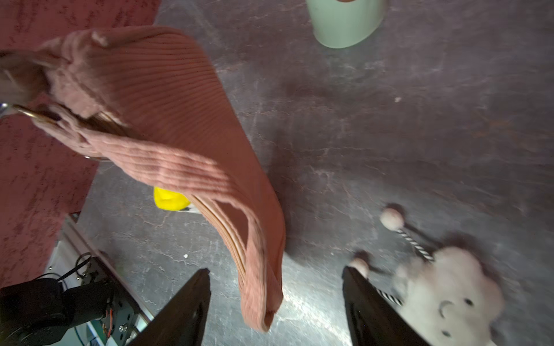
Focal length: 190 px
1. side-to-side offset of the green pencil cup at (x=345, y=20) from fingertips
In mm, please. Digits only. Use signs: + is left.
-91
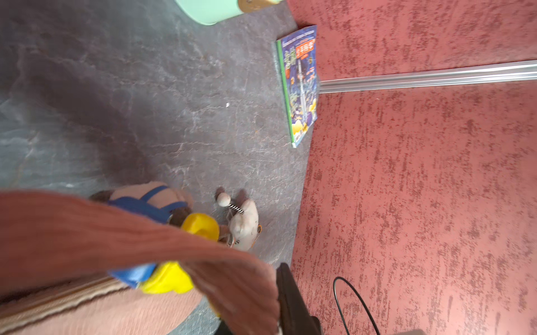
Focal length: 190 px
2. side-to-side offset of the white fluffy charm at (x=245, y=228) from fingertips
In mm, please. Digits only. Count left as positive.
+38
